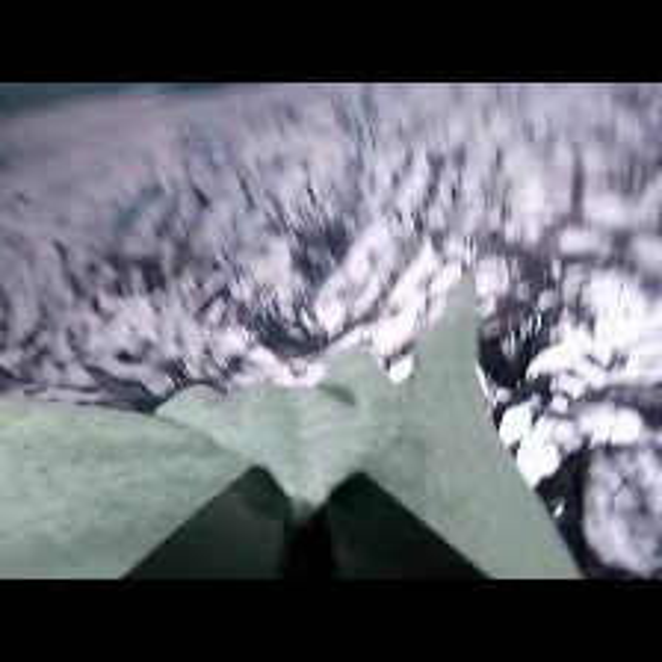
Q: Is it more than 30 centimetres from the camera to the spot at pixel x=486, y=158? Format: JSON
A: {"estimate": true}
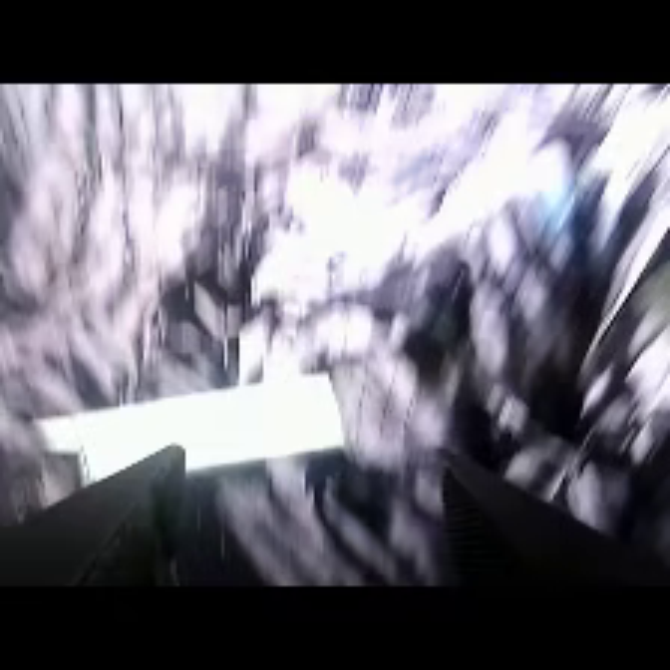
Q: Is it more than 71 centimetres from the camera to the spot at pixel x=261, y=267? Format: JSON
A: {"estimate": false}
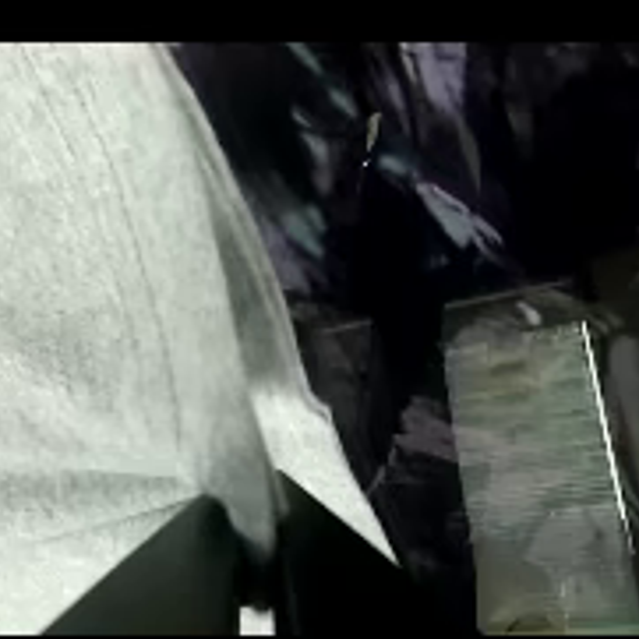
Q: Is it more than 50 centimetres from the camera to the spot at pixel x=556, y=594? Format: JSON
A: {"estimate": false}
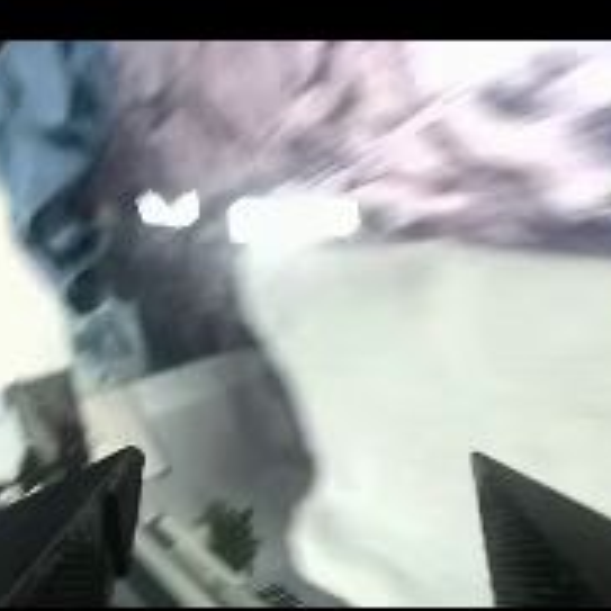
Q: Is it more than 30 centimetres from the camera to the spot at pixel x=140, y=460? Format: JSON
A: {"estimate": false}
